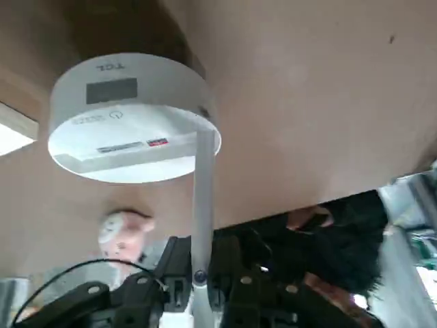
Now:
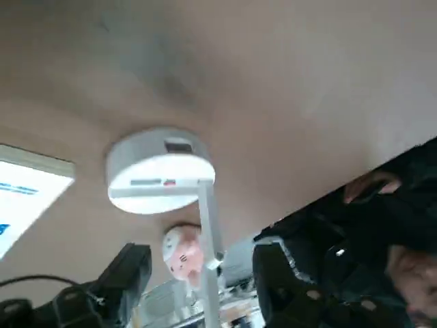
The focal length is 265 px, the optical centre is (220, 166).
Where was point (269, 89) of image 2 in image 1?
[261, 112]
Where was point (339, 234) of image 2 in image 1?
[269, 250]
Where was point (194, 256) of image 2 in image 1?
[133, 246]
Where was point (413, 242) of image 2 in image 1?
[326, 273]
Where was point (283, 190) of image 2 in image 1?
[235, 203]
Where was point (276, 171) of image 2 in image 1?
[236, 185]
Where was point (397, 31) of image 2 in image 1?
[378, 100]
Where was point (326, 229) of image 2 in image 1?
[258, 244]
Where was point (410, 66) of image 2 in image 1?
[376, 131]
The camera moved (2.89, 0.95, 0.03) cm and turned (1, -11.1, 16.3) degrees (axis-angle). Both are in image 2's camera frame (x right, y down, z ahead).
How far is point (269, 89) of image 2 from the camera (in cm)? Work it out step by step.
In image 1: (261, 112)
Lens distortion: small
With the camera's turn undone = (261, 112) rotated by (-1, 11.1, -16.3) degrees = (298, 97)
Disparity in x = 298 - 269 = 29 px
Pixels from centre = 298 - 220 = 78 px
Depth = (focal length × move right - pixels from centre × move ahead) / disparity = (265 × 2.89 - 78 × 0.03) / 29 = (765.85 - 2.34) / 29 = 763.51 / 29 = 26.3 cm
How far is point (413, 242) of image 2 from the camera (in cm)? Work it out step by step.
In image 1: (326, 273)
Lens distortion: small
With the camera's turn undone = (326, 273) rotated by (-1, 11.1, -16.3) degrees = (423, 245)
Disparity in x = 423 - 413 = 10 px
Pixels from centre = 423 - 220 = 203 px
Depth = (focal length × move right - pixels from centre × move ahead) / disparity = (265 × 2.89 - 203 × 0.03) / 10 = (765.85 - 6.09) / 10 = 759.76 / 10 = 76.0 cm
